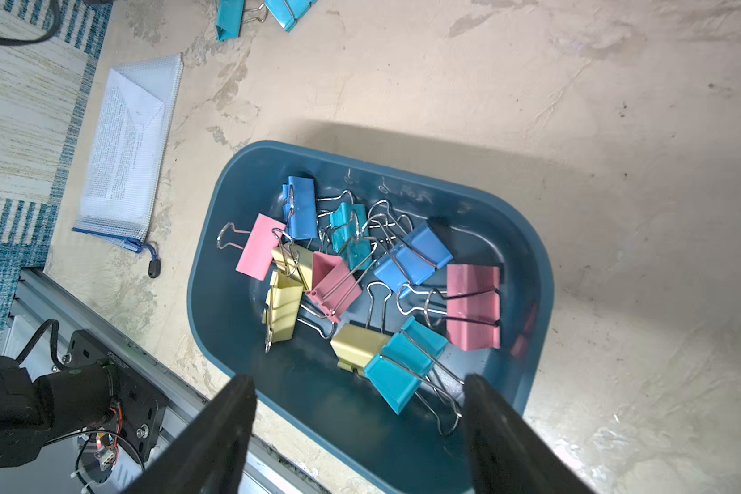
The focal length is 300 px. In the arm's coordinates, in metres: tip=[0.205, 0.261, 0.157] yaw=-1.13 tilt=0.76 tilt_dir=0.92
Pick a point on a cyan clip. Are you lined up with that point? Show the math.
Cyan clip: pixel (402, 365)
Where the gripper would land, going straight down: (433, 336)
Error right in the picture ≈ -0.019 m
Error up in the picture ≈ -0.017 m
Picture right, in the arm's axes = (cos(yaw), sin(yaw)) = (cos(-1.13), sin(-1.13)) = (0.427, -0.904)
Picture up, in the arm's axes = (-sin(yaw), cos(yaw)) = (0.904, 0.427)
Move = error right * picture right + error up * picture up = -0.019 * (0.427, -0.904) + (-0.017) * (0.904, 0.427) = (-0.023, 0.010) m
New position = tip + move = (0.205, 0.261) + (-0.023, 0.010) = (0.182, 0.271) m
Distance to move = sqrt((-0.023)^2 + 0.010^2) = 0.025 m
Lined up (within 0.02 m)? 0.025 >= 0.02, so no
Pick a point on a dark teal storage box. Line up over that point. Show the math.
Dark teal storage box: pixel (524, 244)
Where the gripper would land, going straight down: (433, 336)
Error right in the picture ≈ 0.057 m
Error up in the picture ≈ 0.052 m
Picture right, in the arm's axes = (cos(yaw), sin(yaw)) = (cos(-1.13), sin(-1.13)) = (0.427, -0.904)
Picture up, in the arm's axes = (-sin(yaw), cos(yaw)) = (0.904, 0.427)
Move = error right * picture right + error up * picture up = 0.057 * (0.427, -0.904) + 0.052 * (0.904, 0.427) = (0.071, -0.029) m
New position = tip + move = (0.205, 0.261) + (0.071, -0.029) = (0.276, 0.232) m
Distance to move = sqrt(0.071^2 + (-0.029)^2) = 0.077 m
Already lined up (within 0.02 m)? 0.077 >= 0.02, so no
